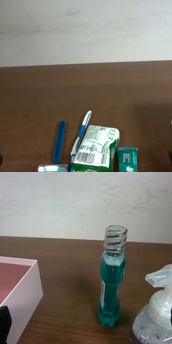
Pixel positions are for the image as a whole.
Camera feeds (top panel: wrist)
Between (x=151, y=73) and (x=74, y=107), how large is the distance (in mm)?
272

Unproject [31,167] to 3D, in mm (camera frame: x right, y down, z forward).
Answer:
(-85, 128, 280)

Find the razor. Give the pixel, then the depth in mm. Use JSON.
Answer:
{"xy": [58, 145], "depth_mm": 305}

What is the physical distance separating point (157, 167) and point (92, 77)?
318 millimetres

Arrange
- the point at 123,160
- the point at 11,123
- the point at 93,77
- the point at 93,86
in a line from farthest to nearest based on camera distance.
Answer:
the point at 93,77 > the point at 93,86 > the point at 11,123 > the point at 123,160

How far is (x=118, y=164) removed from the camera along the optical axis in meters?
0.276

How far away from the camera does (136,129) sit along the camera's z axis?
13.38 inches

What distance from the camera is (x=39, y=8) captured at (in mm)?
539

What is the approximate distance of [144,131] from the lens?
33.5cm

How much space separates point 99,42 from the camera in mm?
592

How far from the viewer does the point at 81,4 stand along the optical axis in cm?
53.1

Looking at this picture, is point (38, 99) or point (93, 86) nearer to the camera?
point (38, 99)

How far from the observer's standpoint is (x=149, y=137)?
0.321 m

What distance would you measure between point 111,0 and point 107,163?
0.459 meters

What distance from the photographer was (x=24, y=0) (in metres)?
0.527

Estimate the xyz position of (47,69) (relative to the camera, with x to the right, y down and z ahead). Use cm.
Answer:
(-12.8, -5.5, 59.6)

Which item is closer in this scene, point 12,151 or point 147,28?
point 12,151
